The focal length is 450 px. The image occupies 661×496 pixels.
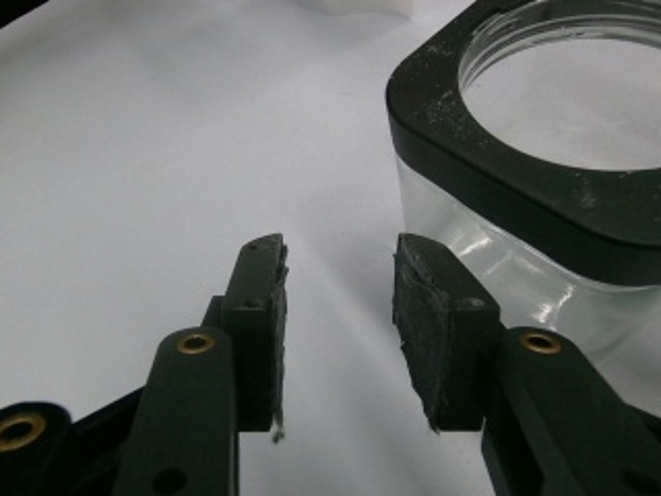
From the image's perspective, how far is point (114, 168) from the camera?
23.6 centimetres

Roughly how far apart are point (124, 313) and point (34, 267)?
0.066 meters

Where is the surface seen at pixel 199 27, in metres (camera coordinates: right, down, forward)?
(-0.087, -0.145, 0.290)

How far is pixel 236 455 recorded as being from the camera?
2.11 inches

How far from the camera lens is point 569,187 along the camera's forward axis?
8.3cm

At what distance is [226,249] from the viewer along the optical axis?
0.192 metres

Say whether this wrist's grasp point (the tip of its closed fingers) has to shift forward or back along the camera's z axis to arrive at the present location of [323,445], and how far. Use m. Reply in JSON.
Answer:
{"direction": "forward", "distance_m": 0.031}

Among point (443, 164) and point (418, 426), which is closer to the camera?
point (443, 164)

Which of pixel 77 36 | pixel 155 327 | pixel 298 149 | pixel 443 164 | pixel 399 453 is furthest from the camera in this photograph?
pixel 77 36

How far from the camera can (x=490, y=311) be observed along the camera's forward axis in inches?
2.93

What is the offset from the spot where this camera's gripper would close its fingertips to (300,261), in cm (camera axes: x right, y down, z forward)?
(-1.4, -0.3, 6.8)

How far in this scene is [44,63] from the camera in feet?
1.024

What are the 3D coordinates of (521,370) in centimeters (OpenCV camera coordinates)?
(2.7, 1.8, 6.6)

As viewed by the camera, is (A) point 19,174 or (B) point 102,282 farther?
(A) point 19,174

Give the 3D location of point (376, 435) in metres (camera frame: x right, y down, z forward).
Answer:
(0.014, 0.059, 0.141)

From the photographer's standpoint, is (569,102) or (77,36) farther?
(77,36)

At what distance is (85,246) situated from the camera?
0.690 feet

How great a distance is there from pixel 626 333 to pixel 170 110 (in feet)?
0.778

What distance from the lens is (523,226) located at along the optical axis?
0.092 meters

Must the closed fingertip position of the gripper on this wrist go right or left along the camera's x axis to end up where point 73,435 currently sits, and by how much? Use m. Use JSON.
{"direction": "left", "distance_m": 0.037}

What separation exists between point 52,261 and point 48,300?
0.073 ft

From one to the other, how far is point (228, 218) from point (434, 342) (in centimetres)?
13.9

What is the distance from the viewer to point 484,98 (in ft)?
0.670

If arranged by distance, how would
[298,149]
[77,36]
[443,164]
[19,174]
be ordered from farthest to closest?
[77,36] > [19,174] > [298,149] > [443,164]

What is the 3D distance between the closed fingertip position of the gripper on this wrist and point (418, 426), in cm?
6.0

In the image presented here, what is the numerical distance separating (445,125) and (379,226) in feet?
0.287
